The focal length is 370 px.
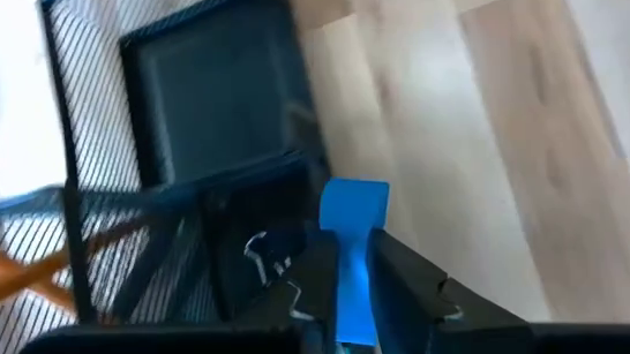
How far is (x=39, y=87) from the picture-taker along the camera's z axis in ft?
0.841

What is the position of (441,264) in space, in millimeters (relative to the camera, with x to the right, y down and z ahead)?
(59, 41, 171)

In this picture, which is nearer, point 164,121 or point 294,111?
point 294,111

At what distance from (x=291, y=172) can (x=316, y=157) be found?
0.015 metres

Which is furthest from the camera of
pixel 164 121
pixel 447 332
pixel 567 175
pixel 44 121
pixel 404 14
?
pixel 44 121

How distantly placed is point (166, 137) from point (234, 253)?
0.082m

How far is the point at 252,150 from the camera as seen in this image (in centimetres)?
20.4

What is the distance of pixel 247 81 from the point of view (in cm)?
20.7

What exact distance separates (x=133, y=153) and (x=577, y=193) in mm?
235

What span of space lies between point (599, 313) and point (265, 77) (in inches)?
7.48

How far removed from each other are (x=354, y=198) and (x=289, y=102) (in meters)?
0.106

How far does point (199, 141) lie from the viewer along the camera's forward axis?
0.215 m

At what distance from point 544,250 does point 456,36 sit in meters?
0.105

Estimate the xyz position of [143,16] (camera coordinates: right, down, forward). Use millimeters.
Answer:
(-105, -99, 233)

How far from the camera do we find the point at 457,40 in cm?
17.5

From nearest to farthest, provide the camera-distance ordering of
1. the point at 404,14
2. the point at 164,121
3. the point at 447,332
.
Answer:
the point at 447,332
the point at 404,14
the point at 164,121

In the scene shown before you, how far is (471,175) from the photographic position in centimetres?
17.0

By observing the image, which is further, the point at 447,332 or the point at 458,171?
the point at 458,171

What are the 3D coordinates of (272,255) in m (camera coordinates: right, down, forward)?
(-0.021, 0.040, 0.189)

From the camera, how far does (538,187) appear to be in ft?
0.527

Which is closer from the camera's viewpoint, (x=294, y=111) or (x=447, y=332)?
(x=447, y=332)

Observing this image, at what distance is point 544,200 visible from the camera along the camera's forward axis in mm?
160

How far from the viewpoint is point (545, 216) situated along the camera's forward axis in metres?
0.159
